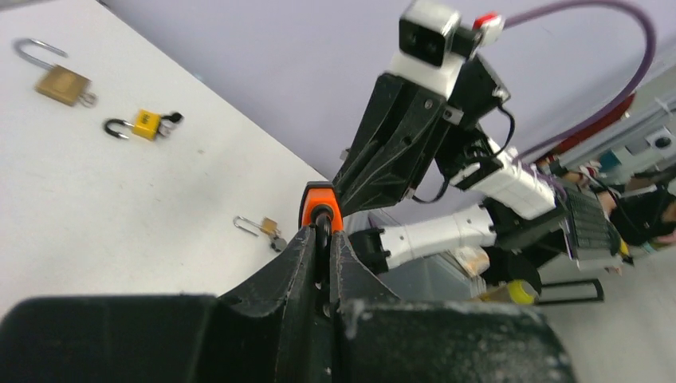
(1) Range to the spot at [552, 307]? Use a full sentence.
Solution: The spot at [552, 307] has a depth from the camera of 2.319 meters.
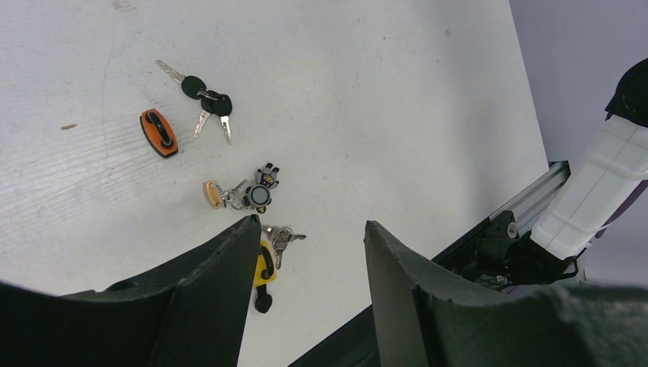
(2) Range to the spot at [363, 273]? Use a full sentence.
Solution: The spot at [363, 273] has a depth from the camera of 0.460 meters.
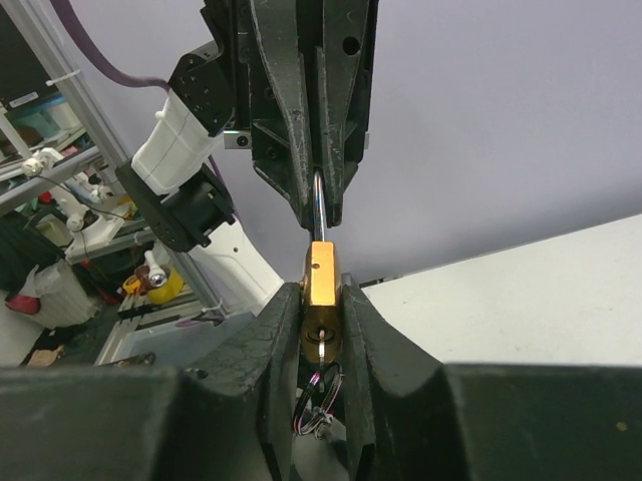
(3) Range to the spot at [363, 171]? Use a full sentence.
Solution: The spot at [363, 171] has a depth from the camera of 0.783 meters.
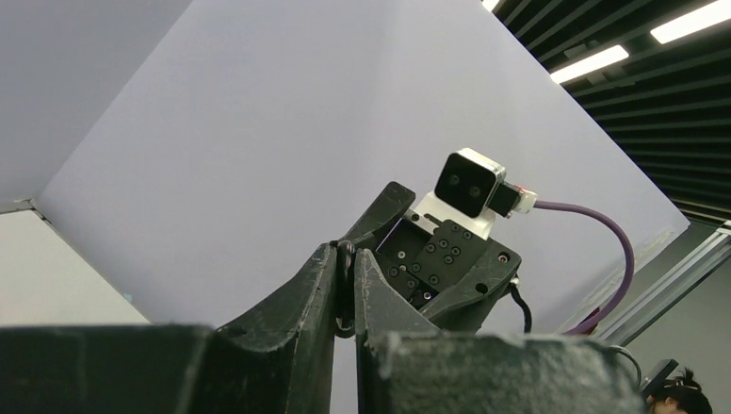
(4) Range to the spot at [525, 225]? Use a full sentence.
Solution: The spot at [525, 225] has a depth from the camera of 0.847 meters.
